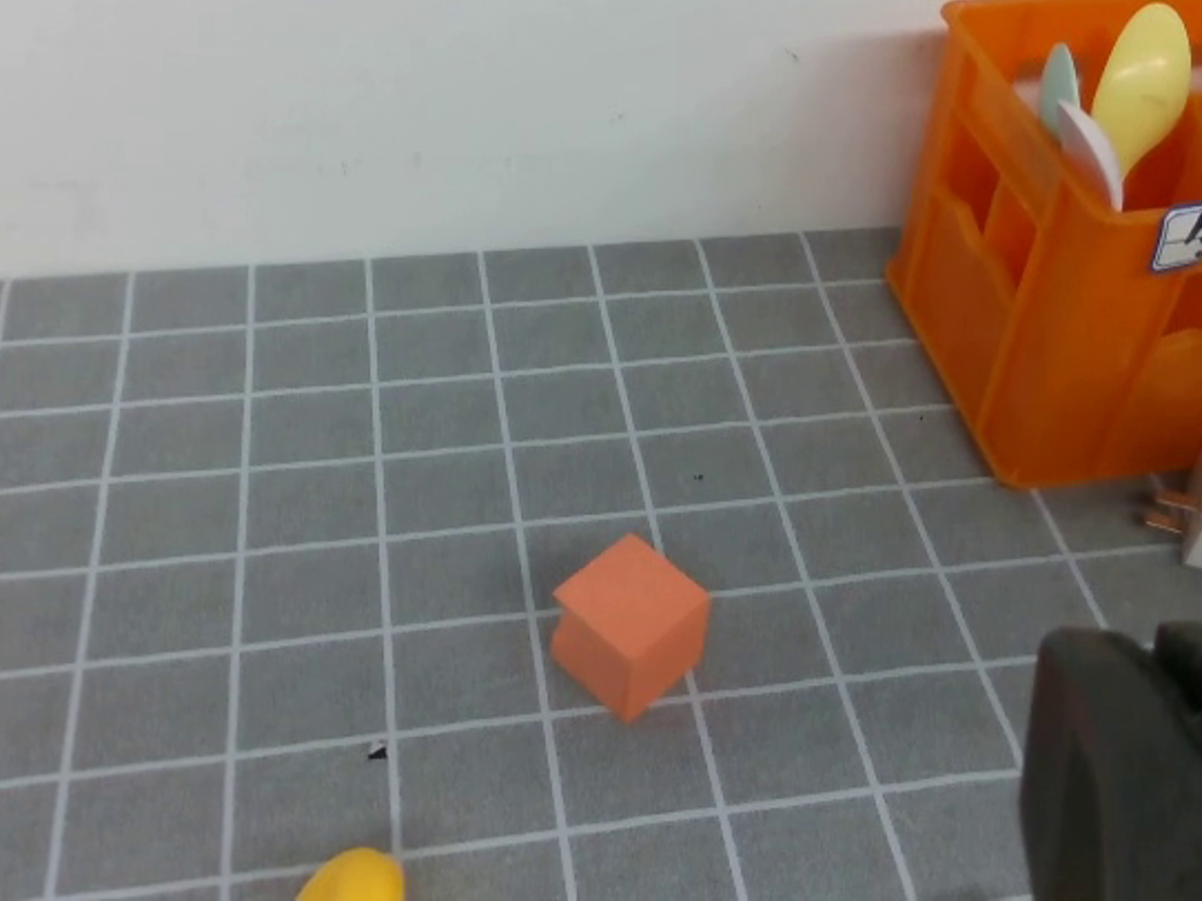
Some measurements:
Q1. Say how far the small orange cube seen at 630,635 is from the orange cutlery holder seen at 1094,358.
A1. About 19.3 centimetres.

